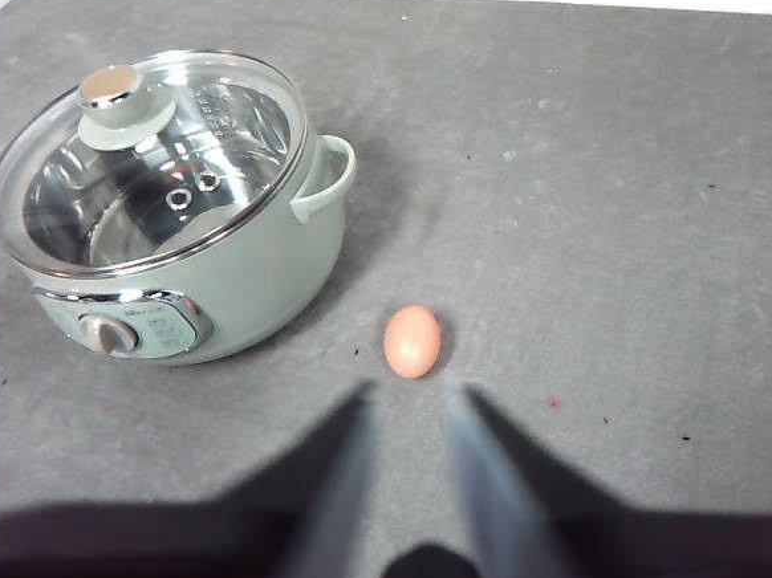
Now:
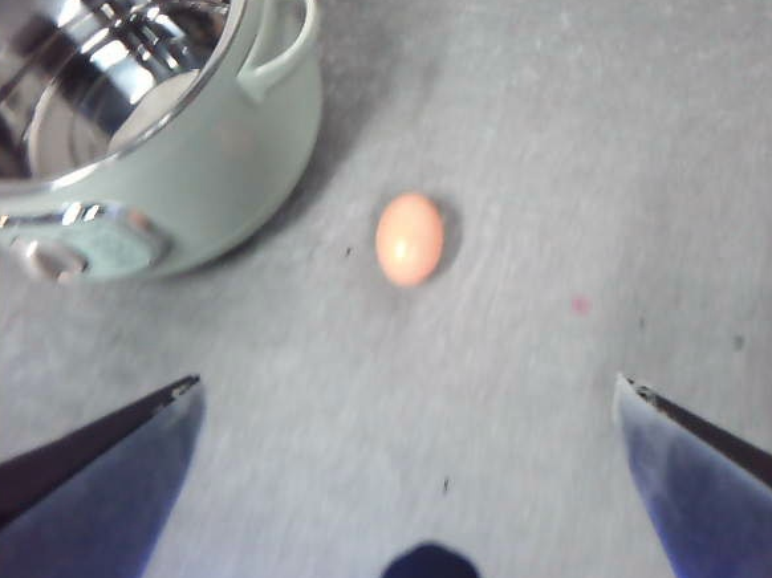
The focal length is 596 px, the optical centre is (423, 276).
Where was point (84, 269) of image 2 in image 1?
[134, 347]
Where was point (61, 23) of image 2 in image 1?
[140, 151]
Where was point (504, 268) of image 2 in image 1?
[490, 371]
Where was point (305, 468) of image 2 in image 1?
hidden
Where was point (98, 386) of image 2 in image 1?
[116, 461]
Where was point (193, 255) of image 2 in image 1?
[226, 344]
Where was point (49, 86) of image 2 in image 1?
[118, 199]
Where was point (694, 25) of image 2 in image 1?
[639, 195]
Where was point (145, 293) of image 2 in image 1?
[170, 380]
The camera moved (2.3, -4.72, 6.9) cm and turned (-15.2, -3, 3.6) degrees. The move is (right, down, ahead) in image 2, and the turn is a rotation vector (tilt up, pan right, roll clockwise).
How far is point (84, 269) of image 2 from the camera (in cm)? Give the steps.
Same point in image 1: (134, 347)
Lens distortion: small
Without the rotation = (134, 347) rotated by (15.2, 3, -3.6) degrees = (172, 205)
Shift in x = 172 - 84 = 88 px
Pixels from centre = 172 - 423 = -251 px
Depth = (focal length * move right - pixels from centre * move ahead) / shift = (596 * 2.3 - (-251) * 6.9) / 88 = (1370.8 - (-1731.9)) / 88 = 3102.7 / 88 = 35.3 cm
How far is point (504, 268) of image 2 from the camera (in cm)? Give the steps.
Same point in image 1: (490, 371)
Lens distortion: small
Without the rotation = (490, 371) rotated by (15.2, 3, -3.6) degrees = (522, 207)
Shift in y = 207 - 268 = -61 px
Pixels from centre = 207 - 276 = -69 px
Depth = (focal length * move down - pixels from centre * move ahead) / shift = (596 * (-4.72) - (-69) * 6.9) / (-61) = (-2813.12 - (-476.1)) / (-61) = -2337.02 / (-61) = 38.3 cm
